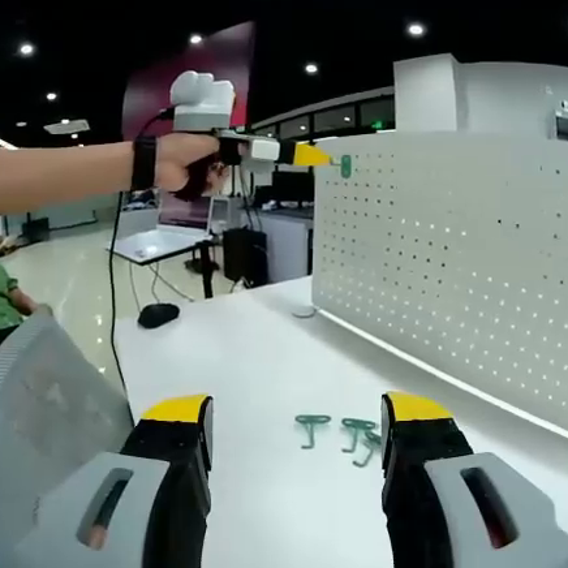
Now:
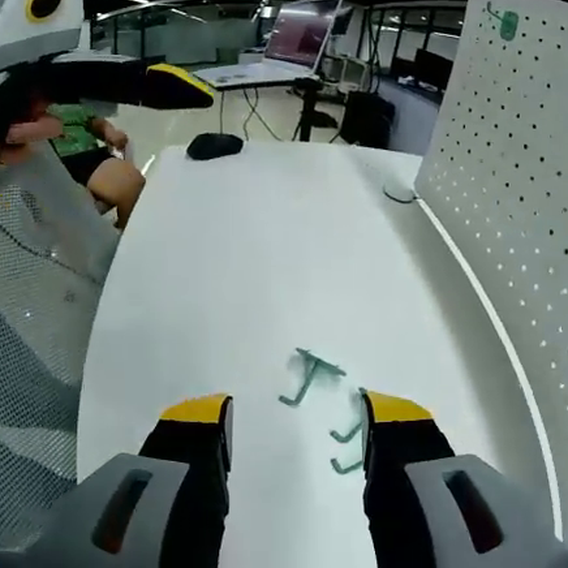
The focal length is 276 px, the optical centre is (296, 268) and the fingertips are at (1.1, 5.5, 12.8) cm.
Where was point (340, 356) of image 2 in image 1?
[322, 411]
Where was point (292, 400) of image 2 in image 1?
[309, 445]
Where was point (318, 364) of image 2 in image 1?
[312, 421]
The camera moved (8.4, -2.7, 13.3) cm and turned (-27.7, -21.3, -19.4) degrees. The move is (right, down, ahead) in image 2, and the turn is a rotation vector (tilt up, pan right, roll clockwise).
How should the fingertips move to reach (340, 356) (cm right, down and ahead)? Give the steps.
Match in image 1: (322, 411)
Lens distortion: too large to triangulate
Depth ≈ 21.8 cm
Right of the camera ≈ 3.6 cm
Down from the camera ≈ 7.3 cm
Offset = (right, down, depth) - fingertips = (3.6, 7.3, 21.8) - (1.1, 5.5, 12.8) = (2.5, 1.8, 9.0) cm
Between the fingers? no
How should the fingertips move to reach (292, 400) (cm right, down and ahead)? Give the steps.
Match in image 1: (309, 445)
Lens distortion: too large to triangulate
Depth ≈ 18.8 cm
Right of the camera ≈ -0.3 cm
Down from the camera ≈ 9.8 cm
Offset = (right, down, depth) - fingertips = (-0.3, 9.8, 18.8) - (1.1, 5.5, 12.8) = (-1.4, 4.3, 6.0) cm
Between the fingers? no
